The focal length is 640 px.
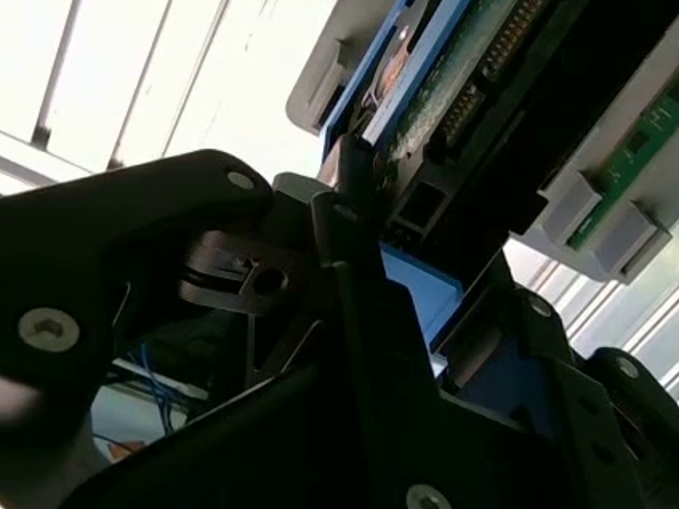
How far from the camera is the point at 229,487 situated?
6.5 centimetres

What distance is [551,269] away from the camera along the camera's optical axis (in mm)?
358

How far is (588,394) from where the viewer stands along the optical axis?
3.72 inches

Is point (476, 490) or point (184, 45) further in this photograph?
point (184, 45)

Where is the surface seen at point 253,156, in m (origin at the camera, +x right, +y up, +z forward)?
(-0.044, 0.051, 0.331)

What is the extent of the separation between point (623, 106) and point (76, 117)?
0.273 metres

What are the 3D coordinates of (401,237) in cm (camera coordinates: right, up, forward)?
(1.3, 0.3, 13.0)

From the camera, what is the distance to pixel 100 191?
9.5 cm

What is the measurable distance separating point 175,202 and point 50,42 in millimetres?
252

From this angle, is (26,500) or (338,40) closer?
(26,500)

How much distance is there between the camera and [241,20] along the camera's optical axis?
0.971 feet

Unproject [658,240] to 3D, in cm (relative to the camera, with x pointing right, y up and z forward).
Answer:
(16.1, 0.7, 31.3)

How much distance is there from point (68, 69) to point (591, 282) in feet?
0.992

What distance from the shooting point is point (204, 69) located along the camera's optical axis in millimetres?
309

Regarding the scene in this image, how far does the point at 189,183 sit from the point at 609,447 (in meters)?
0.075

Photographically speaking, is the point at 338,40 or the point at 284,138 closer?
the point at 338,40

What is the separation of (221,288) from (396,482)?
0.183 ft

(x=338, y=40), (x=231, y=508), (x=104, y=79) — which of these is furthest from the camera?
(x=104, y=79)

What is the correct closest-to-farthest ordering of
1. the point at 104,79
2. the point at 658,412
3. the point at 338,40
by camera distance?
the point at 658,412 → the point at 338,40 → the point at 104,79

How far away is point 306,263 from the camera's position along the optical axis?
114 mm

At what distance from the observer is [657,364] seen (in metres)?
0.390

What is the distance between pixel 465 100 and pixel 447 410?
0.201ft

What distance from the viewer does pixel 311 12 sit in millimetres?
292
